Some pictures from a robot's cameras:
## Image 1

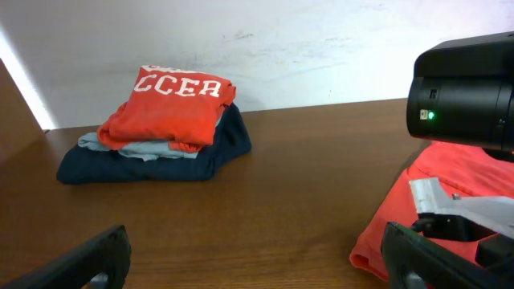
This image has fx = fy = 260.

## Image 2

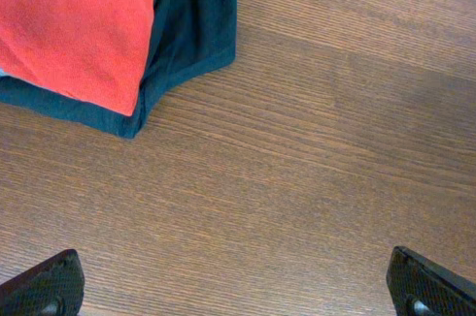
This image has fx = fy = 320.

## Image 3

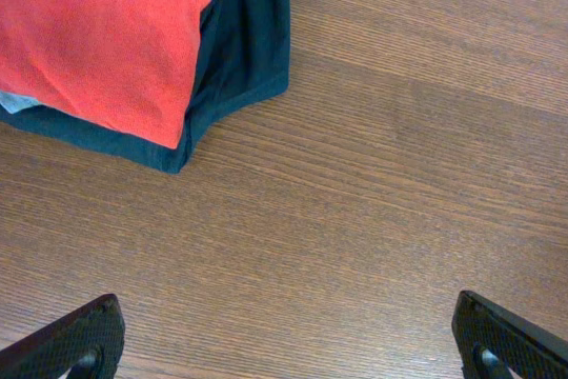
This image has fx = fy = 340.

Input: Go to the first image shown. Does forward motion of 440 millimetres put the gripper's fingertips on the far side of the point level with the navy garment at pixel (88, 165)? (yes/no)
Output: yes
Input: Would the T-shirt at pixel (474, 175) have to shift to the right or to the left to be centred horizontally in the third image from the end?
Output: left
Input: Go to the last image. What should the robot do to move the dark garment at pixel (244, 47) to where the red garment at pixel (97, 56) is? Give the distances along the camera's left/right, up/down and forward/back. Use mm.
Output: 57 millimetres left / 42 millimetres down / 92 millimetres back
